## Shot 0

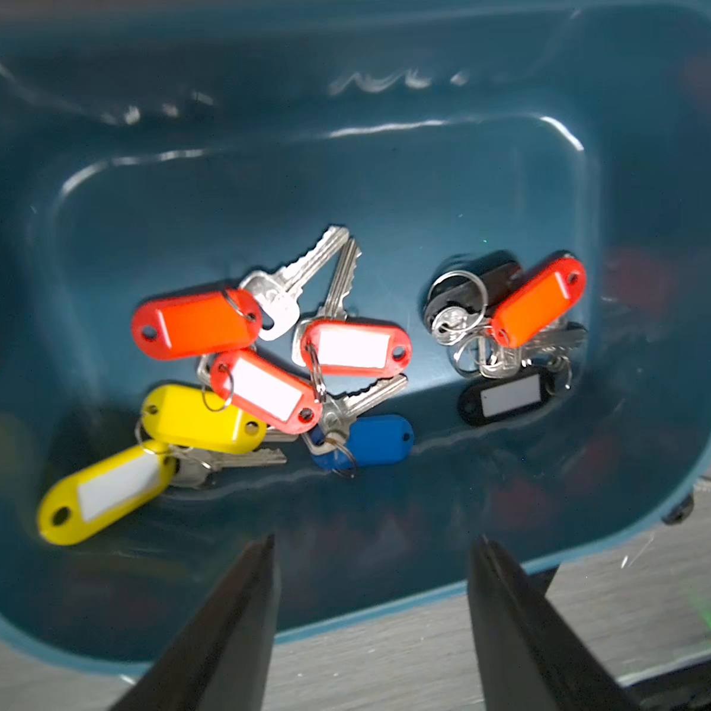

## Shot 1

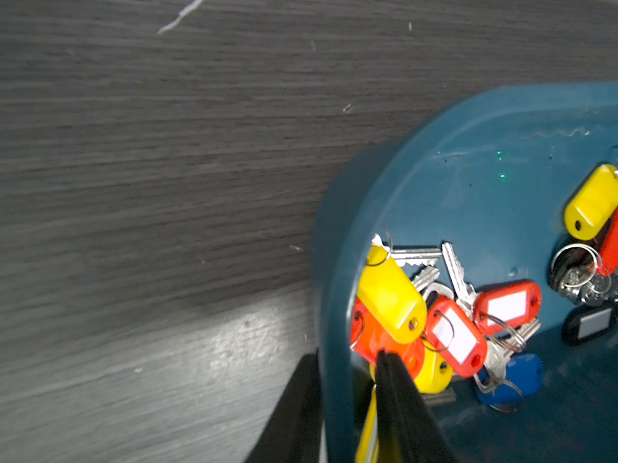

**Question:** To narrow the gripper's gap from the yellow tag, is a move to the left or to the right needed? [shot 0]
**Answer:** left

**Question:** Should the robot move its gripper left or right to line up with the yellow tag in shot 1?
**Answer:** right

